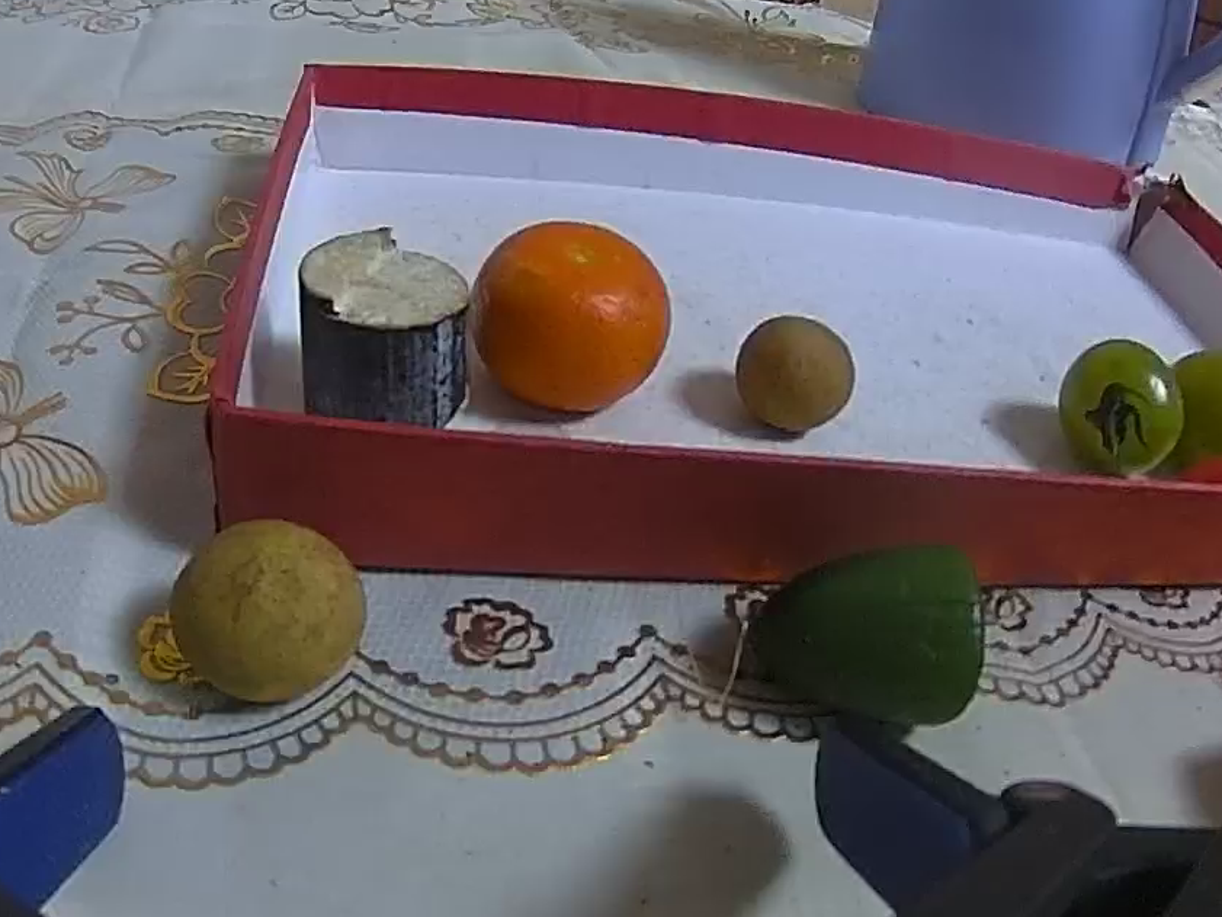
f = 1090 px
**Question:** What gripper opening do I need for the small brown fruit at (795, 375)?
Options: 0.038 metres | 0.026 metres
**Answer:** 0.026 metres

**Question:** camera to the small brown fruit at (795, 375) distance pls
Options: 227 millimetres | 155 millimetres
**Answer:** 227 millimetres

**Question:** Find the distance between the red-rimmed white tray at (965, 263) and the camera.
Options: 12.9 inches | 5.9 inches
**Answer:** 12.9 inches

